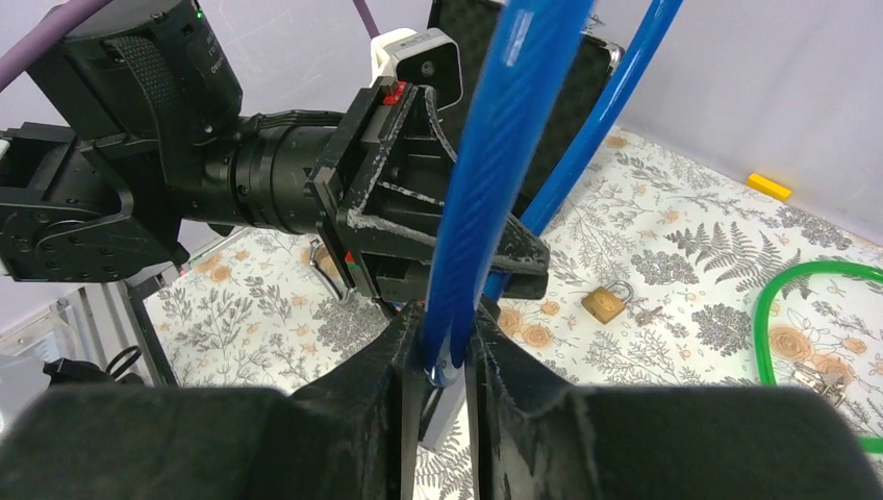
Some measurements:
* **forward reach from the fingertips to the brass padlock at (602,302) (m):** 0.200
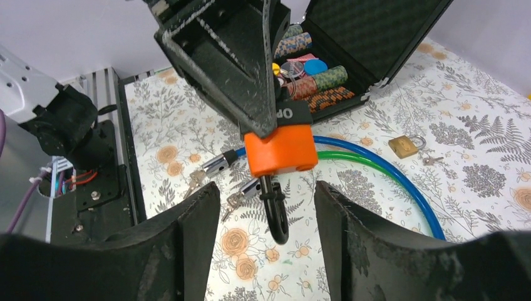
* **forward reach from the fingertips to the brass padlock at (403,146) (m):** 0.215
